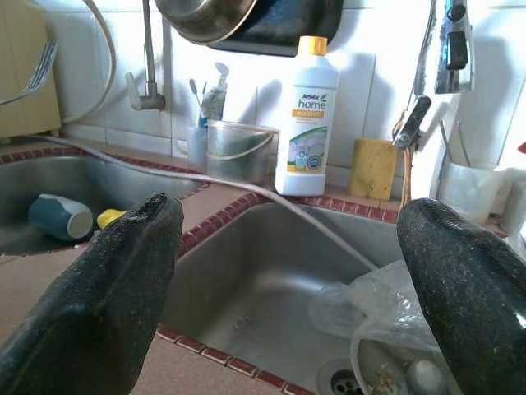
the steel bowl distance from lens:
51.7 cm
sensor-to-blue cup distance:
61.5 cm
the blue cup width estimate:
7.5 cm
